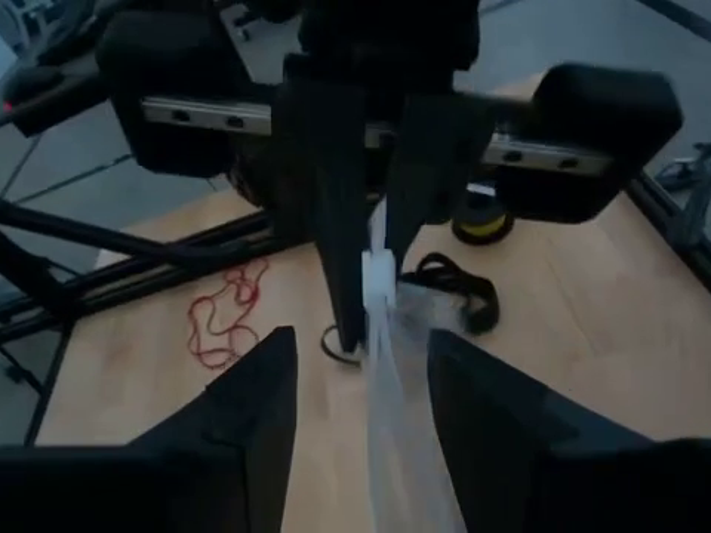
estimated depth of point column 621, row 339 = 43 centimetres
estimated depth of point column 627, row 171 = 18 centimetres
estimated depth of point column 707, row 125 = 155 centimetres
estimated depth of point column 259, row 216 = 66 centimetres
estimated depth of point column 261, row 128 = 17 centimetres
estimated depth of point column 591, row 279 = 47 centimetres
